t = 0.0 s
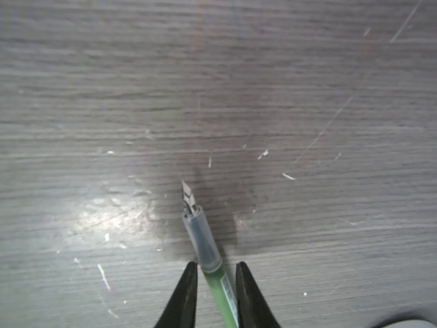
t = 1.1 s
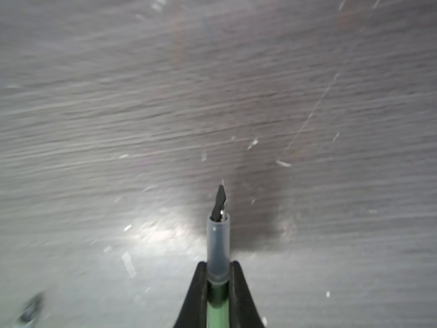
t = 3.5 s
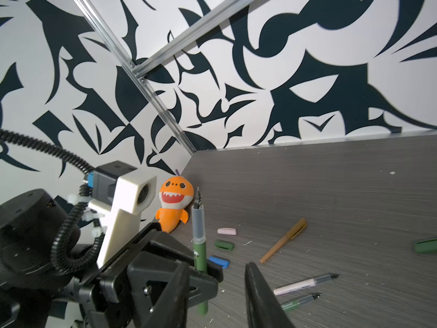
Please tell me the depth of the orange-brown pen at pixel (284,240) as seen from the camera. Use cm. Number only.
41.9
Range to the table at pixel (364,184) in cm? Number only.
41.9
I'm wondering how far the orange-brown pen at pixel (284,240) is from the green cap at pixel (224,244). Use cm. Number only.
15.8
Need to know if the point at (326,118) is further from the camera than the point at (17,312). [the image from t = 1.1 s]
no
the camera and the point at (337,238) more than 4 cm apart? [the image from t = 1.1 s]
yes
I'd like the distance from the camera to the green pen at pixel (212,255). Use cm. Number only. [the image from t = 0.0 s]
9.1
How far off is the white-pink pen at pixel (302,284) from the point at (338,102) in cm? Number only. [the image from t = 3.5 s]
43.2
